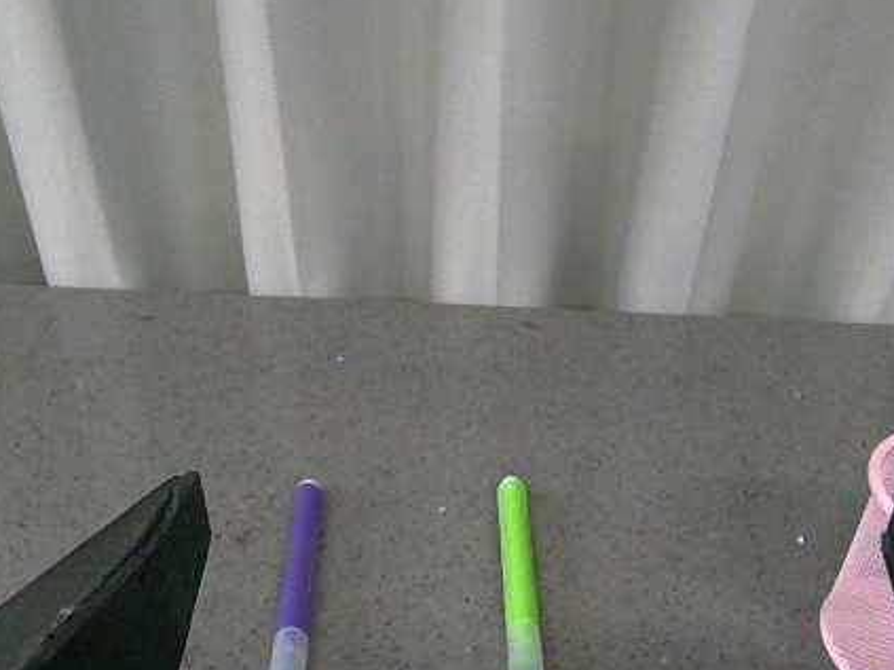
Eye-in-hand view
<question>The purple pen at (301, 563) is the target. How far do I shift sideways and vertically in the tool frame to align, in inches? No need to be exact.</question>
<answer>3 inches to the left, then 9 inches down.</answer>
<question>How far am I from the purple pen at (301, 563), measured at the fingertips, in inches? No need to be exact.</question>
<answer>13 inches.</answer>
